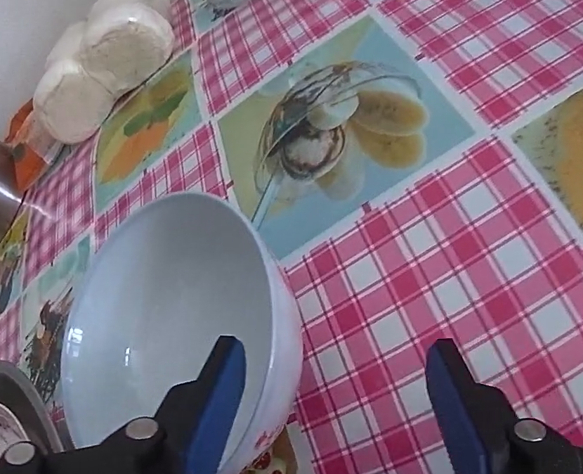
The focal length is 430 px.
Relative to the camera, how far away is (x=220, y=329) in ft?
0.54

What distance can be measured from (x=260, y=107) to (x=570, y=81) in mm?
167

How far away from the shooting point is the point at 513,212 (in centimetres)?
14.1

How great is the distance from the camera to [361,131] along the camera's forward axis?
195 millimetres

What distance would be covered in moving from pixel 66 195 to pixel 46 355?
5.66 inches

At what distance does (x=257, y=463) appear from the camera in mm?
158

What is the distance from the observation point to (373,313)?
0.516ft

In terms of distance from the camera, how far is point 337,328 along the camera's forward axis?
163mm

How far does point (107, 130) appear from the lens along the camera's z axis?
1.150ft

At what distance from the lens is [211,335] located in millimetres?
166

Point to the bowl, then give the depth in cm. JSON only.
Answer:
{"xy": [174, 320], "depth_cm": 17.6}

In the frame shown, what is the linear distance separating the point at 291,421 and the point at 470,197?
0.363 feet

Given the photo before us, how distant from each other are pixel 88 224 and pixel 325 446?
0.25 m

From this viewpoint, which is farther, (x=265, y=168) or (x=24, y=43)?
(x=24, y=43)

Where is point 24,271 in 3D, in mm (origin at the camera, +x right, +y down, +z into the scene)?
(-253, 33, 351)

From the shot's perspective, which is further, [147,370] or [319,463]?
[147,370]

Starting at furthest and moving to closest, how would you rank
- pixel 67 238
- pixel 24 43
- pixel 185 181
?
pixel 24 43
pixel 67 238
pixel 185 181

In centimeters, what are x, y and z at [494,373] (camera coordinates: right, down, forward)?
(6.5, 4.5, 12.5)
